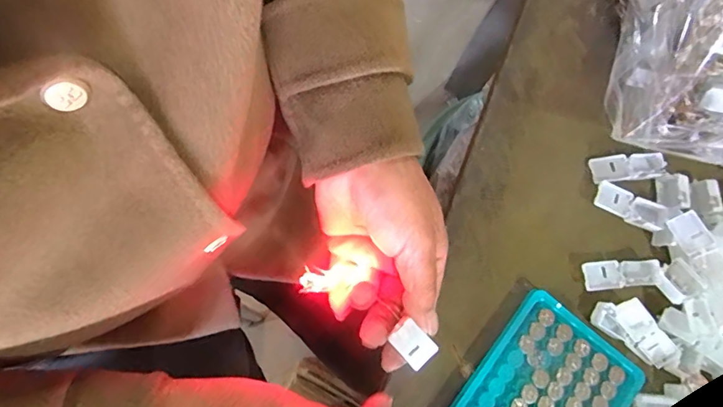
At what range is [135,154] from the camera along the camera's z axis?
0.203m

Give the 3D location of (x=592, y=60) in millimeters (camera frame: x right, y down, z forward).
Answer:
(182, -112, 369)

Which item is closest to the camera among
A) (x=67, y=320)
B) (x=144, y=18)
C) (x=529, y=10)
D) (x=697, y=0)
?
(x=144, y=18)

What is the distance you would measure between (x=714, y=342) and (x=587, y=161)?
14.7 cm

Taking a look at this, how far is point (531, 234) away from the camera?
0.338m

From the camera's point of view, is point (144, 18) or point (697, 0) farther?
point (697, 0)

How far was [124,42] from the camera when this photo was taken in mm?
188

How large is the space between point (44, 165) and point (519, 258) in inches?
11.31

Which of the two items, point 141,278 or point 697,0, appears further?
point 697,0

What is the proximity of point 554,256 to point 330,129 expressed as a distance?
0.191 metres

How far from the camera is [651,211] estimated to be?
350 millimetres

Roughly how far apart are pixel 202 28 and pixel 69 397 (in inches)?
7.67

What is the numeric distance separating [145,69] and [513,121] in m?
0.260

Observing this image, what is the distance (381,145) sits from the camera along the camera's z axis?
25.1 centimetres

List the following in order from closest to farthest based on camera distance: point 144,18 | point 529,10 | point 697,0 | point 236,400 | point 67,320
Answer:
point 144,18 < point 67,320 < point 236,400 < point 697,0 < point 529,10

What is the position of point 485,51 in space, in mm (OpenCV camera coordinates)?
(236, -289, 893)

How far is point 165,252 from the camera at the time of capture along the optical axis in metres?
0.217

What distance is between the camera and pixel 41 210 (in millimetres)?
180

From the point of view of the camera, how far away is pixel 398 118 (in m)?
0.262

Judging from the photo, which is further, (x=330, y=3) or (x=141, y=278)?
(x=330, y=3)

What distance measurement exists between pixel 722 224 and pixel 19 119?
417 mm

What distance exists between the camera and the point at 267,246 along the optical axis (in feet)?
1.285

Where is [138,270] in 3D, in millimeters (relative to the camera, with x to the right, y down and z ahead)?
(-103, 31, 217)
